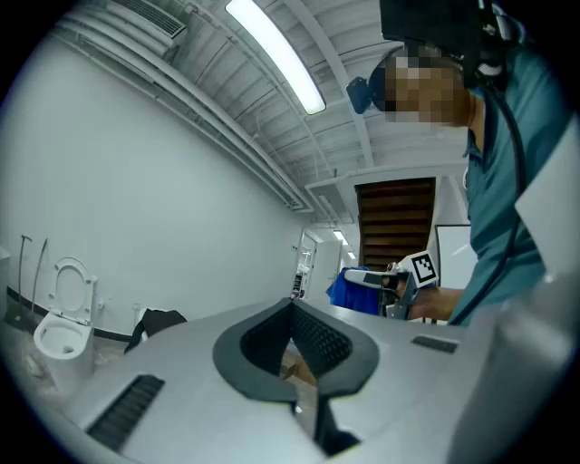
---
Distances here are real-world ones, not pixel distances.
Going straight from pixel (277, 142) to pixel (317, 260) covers 2.8 m.
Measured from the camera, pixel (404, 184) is 1.6 m away.
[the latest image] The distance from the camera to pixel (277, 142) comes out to 1.7 m.
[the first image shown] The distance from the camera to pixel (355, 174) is 1.6 m.
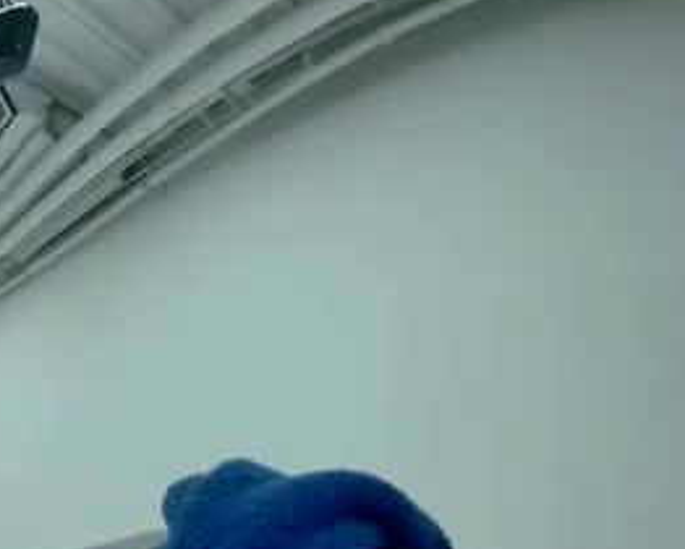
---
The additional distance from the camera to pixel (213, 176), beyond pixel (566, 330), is 0.7 m.
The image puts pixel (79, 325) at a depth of 1.7 m.
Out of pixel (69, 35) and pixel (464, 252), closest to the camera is pixel (464, 252).
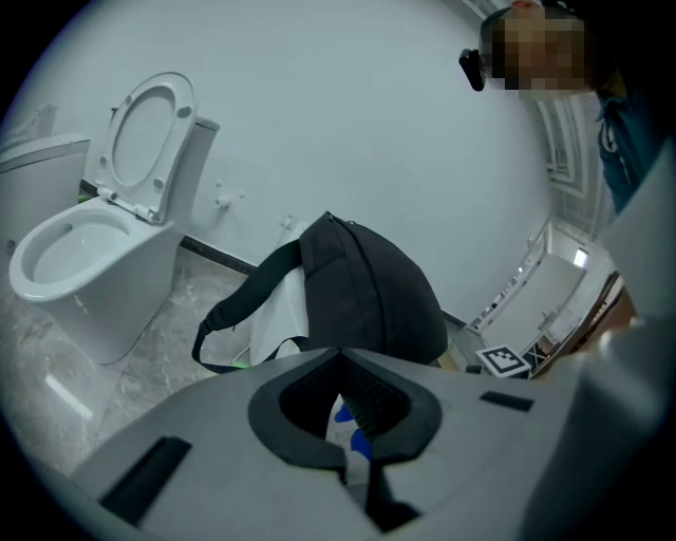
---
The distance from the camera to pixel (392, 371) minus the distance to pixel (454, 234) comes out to -0.9 m.
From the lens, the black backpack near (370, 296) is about 0.2 m away.
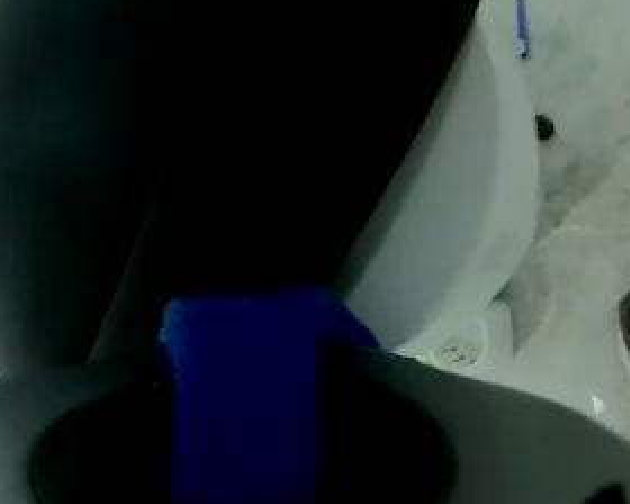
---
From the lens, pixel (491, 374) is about 0.5 m away.
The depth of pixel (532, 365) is 0.5 m.
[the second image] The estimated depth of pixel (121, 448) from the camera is 1.3 m.
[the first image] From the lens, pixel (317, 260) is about 3.4 m away.
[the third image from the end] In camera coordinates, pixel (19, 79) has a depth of 1.4 m.
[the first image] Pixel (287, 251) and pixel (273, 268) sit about 0.5 m from each other.
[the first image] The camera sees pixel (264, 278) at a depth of 2.2 m.
